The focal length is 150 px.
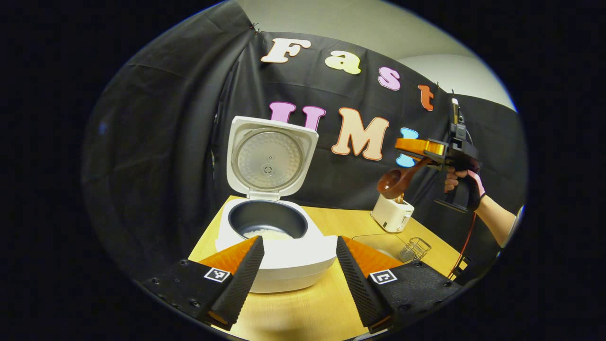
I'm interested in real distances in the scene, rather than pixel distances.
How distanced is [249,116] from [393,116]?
821 millimetres

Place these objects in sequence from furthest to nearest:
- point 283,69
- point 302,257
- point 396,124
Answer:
point 396,124
point 283,69
point 302,257

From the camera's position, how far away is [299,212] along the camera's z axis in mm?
387

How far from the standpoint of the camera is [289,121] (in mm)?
748

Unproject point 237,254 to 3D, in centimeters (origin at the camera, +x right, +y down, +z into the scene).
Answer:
(-5.3, 7.3, 9.8)

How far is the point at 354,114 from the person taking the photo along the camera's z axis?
0.722 meters

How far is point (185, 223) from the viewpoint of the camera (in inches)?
22.68

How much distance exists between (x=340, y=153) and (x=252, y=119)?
1.852 feet

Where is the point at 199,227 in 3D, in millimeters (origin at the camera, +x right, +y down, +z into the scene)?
(-596, 348, 670)

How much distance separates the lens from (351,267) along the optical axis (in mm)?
87

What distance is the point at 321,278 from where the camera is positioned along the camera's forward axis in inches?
11.66

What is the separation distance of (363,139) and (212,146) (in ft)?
2.678

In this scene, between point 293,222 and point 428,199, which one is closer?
point 293,222

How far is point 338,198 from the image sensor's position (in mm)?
871

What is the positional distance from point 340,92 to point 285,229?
2.570ft

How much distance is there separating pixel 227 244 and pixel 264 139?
0.272 meters

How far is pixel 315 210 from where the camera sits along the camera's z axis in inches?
28.38

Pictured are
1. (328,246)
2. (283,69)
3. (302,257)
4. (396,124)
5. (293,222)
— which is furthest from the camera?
(396,124)

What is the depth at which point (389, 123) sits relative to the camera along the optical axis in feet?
2.438

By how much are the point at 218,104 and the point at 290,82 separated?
1.342 feet

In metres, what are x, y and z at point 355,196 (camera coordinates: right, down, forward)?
(0.318, 0.156, 0.871)

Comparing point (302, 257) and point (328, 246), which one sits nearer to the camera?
point (302, 257)
